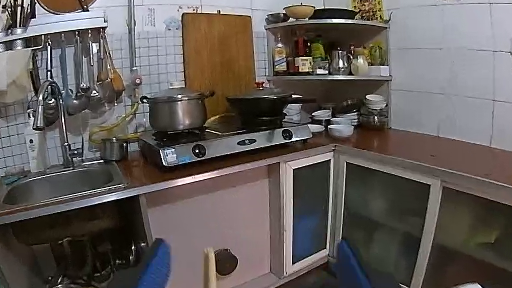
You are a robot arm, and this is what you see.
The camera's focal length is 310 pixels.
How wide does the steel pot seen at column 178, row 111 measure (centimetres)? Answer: Around 23.6 centimetres across.
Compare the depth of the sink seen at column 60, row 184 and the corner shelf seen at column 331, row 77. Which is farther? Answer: Probably the corner shelf.
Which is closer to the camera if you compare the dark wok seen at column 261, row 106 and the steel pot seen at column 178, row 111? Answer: The nearer one is the steel pot.
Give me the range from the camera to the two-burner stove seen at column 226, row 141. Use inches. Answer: It's 47.0 inches away.
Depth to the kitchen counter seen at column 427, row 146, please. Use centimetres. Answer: Close to 128.8 centimetres.
